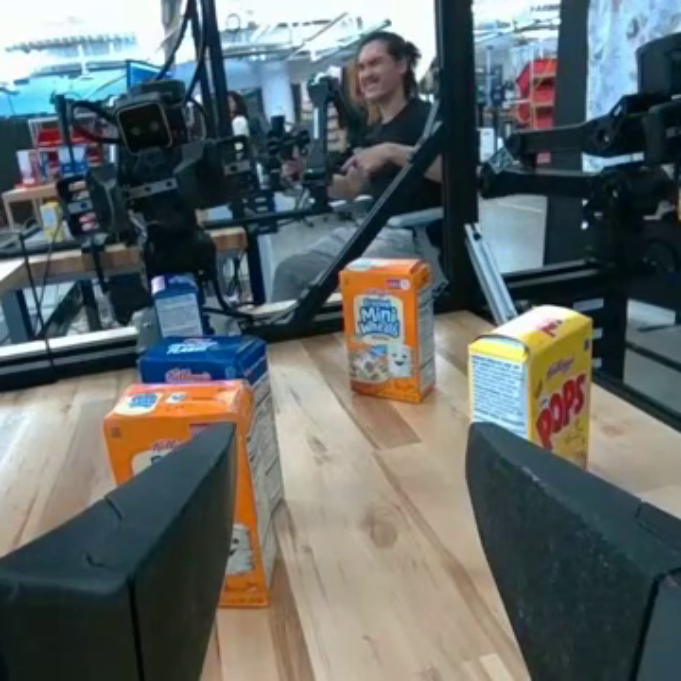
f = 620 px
How far across, left or right, is the yellow cereal box at 530,358 from the jaws (inches)?
Right by 4 in
Along the tool's pointing axis, how far past the tip is the yellow cereal box at 530,358 (inches)?
About 8 in
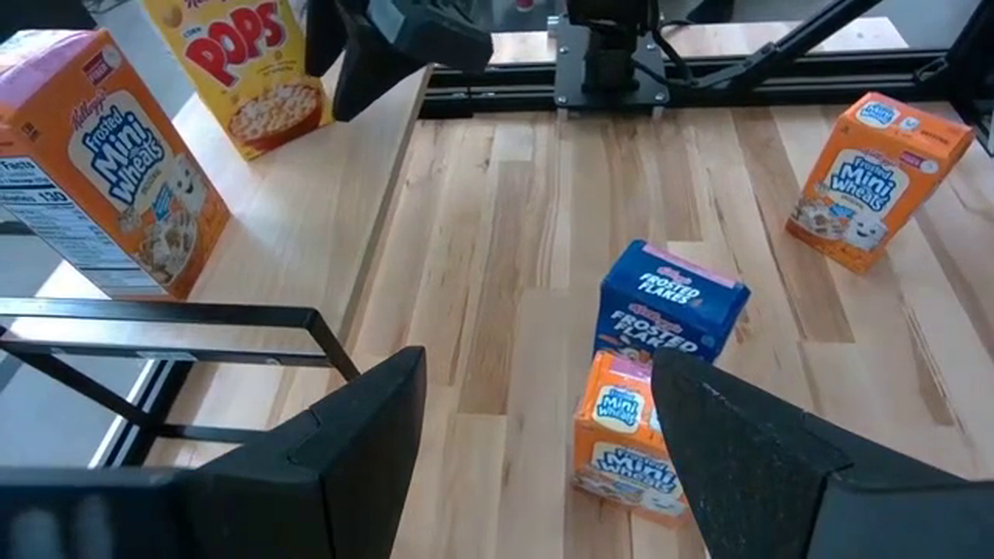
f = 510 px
How far across, left or right, is the blue cereal box at 671,303 from the jaws (inches)?
Right by 3 in
Along the tool's pointing axis, how far past the tip is the orange cereal box at 895,148 (inches)?
About 10 in
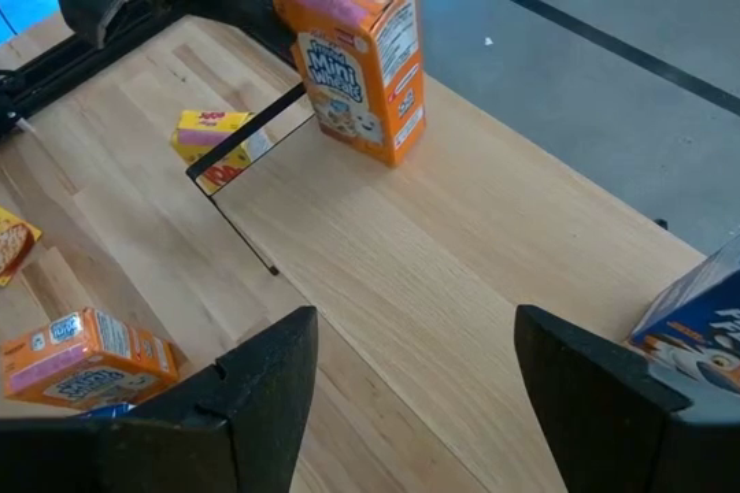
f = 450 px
How far across, left or right, is the blue cereal box at 722,327 from the jaws (inches)?
Right by 5 in
Along the tool's pointing axis, how far past the tip is the orange box at 358,45 (inches)?
About 6 in
